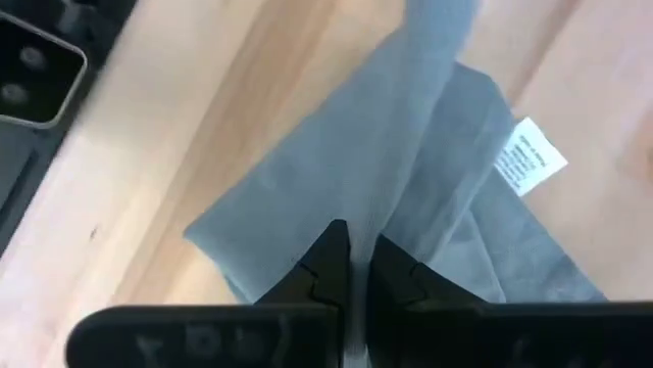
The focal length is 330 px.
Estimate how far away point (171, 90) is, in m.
0.166
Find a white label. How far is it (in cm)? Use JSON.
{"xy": [529, 162], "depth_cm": 13.7}
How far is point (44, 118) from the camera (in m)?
0.155
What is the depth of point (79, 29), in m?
0.158
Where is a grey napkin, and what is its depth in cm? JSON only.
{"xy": [350, 169], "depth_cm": 14.8}
